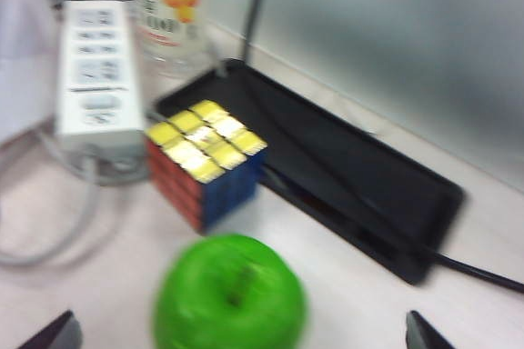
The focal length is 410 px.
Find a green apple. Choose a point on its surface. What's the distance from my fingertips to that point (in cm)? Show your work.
Where the fingertips would meet: at (241, 316), depth ≈ 9.6 cm
Green apple: at (230, 306), depth ≈ 19.3 cm
Forward = object depth - fingertip depth = 19.3 - 9.6 = 9.7 cm
Right of the fingertips ≈ -1.4 cm
Down from the fingertips ≈ 3.4 cm
Distance = √(forward² + right² + down²) = √(9.7² + (-1.4)² + 3.4²) = 10.4 cm
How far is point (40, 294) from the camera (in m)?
0.25
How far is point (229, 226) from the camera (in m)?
0.30
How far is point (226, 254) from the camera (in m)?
0.21
